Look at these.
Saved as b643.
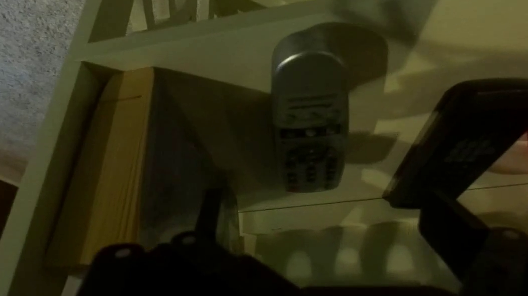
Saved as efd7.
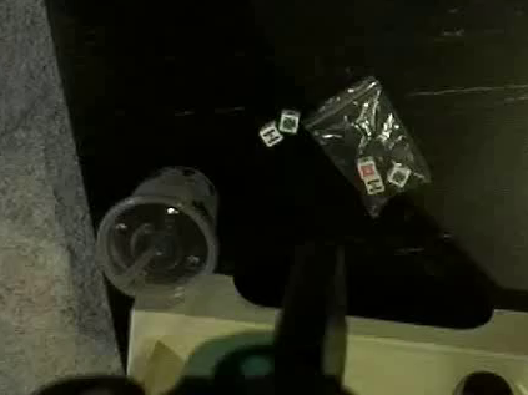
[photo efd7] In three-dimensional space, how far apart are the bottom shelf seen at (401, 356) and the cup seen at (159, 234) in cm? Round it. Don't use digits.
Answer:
Twenty-five centimetres
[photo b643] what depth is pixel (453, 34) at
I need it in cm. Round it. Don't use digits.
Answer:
Nineteen centimetres
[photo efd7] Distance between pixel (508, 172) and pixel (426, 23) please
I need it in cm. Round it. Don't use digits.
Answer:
Sixteen centimetres
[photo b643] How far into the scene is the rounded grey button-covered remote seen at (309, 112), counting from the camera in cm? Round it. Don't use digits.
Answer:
Twenty centimetres
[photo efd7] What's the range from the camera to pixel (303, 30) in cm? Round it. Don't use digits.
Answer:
Eighty-two centimetres
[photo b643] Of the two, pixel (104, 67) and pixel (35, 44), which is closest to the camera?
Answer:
Pixel (104, 67)
